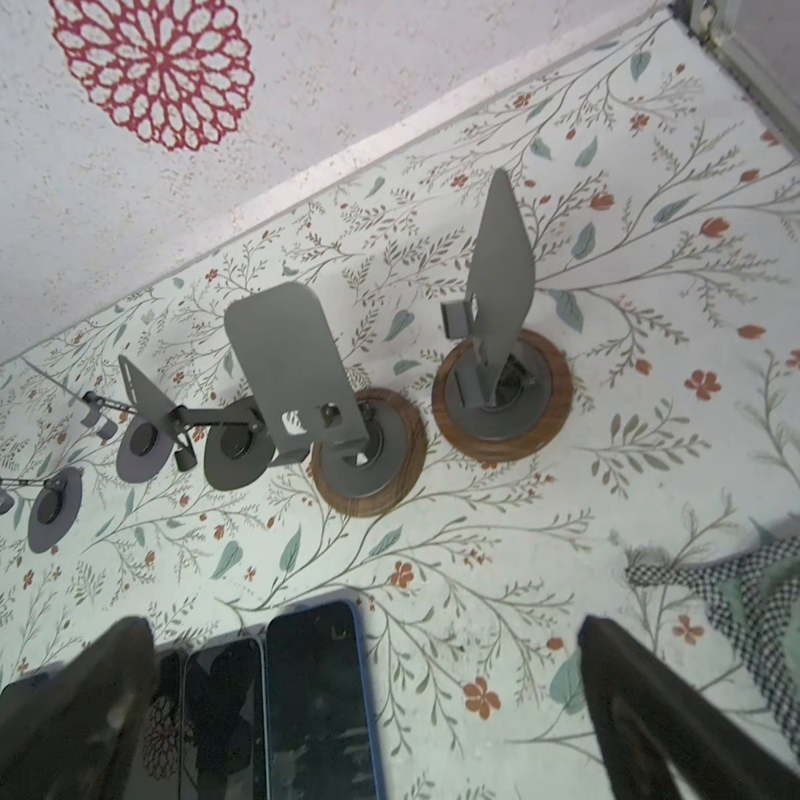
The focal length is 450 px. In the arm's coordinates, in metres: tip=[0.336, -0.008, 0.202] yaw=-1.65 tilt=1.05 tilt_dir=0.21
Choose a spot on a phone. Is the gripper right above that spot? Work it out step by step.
Phone: pixel (321, 751)
Going straight down, the gripper lands at: (524, 659)
Error right in the image ≈ -0.123 m
Error up in the image ≈ -0.046 m
Image right, in the arm's axes = (cos(yaw), sin(yaw)) = (cos(-1.65), sin(-1.65)) = (-0.079, -0.997)
Image up, in the arm's axes = (-sin(yaw), cos(yaw)) = (0.997, -0.079)
Move = error right × image right + error up × image up = -0.123 × (-0.079, -0.997) + (-0.046) × (0.997, -0.079) = (-0.036, 0.126) m
New position = tip + move = (0.336, -0.008) + (-0.036, 0.126) = (0.300, 0.118) m
Distance to move = √((-0.036)² + 0.126²) = 0.131 m
Lined up (within 0.02 m)? 0.131 ≥ 0.02, so no
